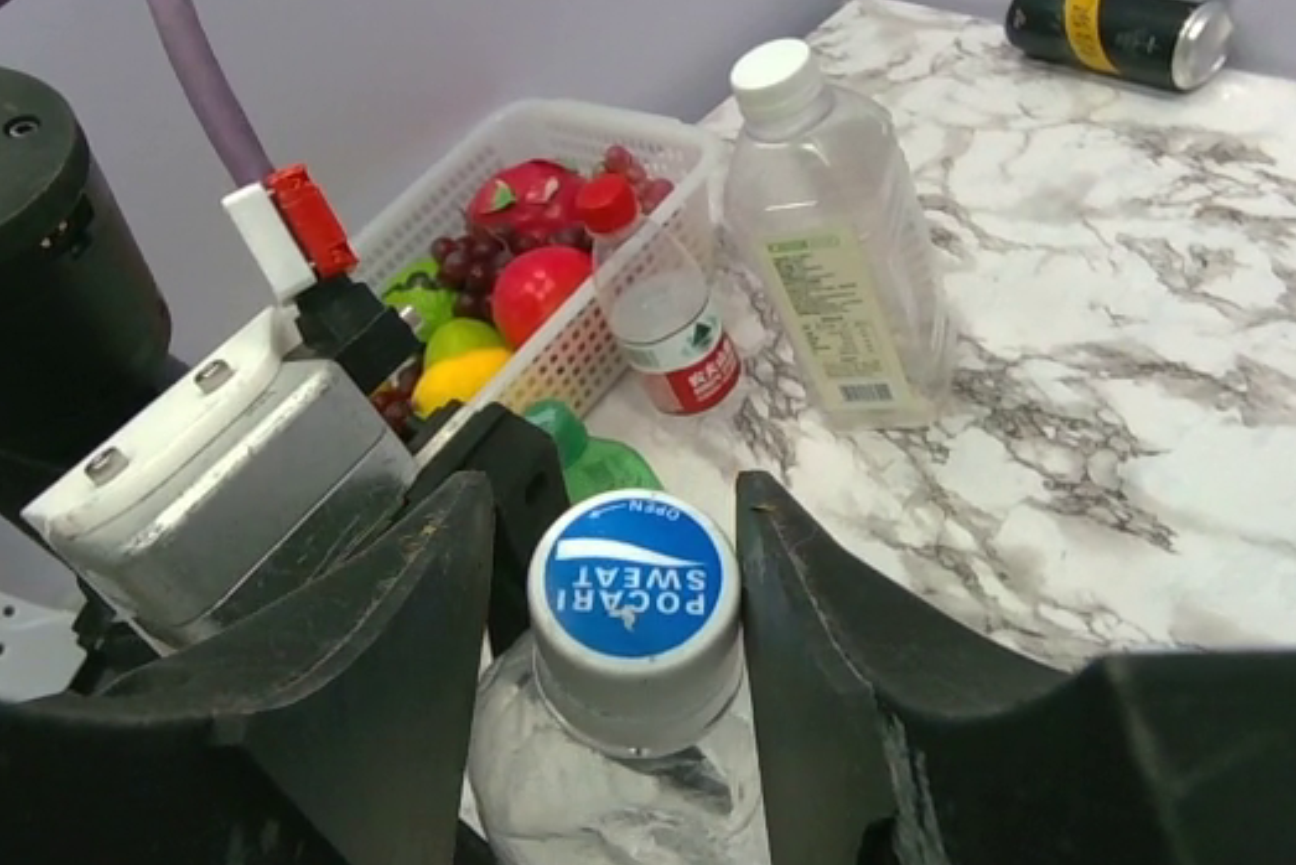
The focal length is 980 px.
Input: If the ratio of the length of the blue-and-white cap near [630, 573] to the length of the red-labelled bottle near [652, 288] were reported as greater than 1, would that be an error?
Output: yes
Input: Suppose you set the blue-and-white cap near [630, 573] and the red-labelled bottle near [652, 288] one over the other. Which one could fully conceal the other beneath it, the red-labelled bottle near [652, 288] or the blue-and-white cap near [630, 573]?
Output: the red-labelled bottle
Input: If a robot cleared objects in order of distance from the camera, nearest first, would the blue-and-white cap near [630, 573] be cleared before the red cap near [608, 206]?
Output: yes
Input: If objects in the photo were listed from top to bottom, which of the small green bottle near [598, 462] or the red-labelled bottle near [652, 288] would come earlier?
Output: the red-labelled bottle
